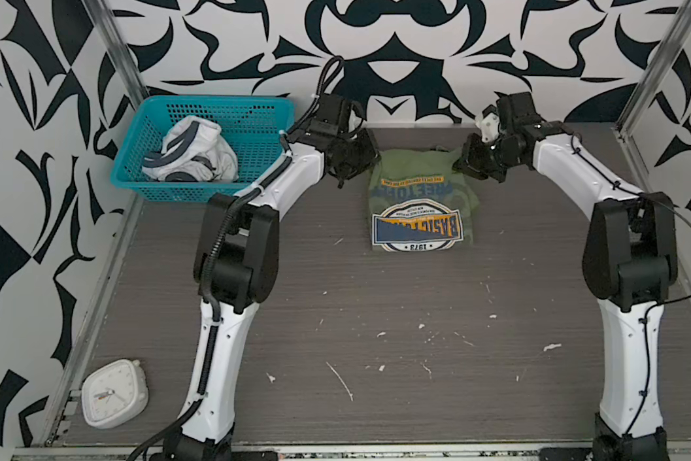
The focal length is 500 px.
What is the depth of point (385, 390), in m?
0.847
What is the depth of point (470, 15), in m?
1.056
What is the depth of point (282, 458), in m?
0.776
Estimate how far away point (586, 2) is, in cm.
103.3
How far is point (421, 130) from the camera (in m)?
1.268
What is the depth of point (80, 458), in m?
0.784
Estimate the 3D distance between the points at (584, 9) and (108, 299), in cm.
113.2
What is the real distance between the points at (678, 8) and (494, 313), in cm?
74.0
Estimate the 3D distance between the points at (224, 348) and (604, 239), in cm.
49.0
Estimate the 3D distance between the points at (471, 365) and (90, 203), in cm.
81.0
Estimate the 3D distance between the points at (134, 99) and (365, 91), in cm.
54.7
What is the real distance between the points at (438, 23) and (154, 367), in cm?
86.7
